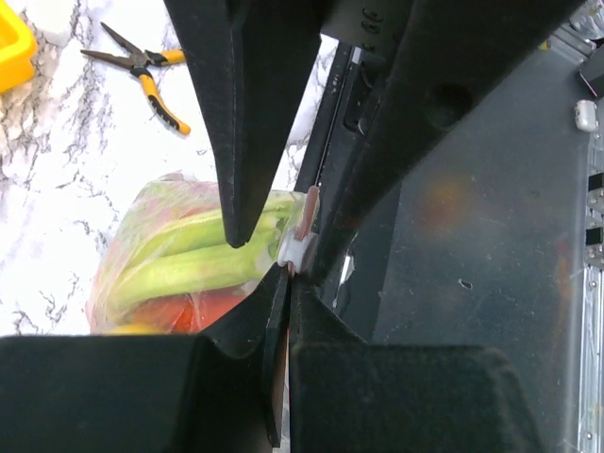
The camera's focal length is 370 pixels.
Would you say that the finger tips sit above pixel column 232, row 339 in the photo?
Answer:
Yes.
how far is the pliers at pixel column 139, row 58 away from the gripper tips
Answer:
0.406 m.
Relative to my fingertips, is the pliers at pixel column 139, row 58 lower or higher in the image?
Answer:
Higher.
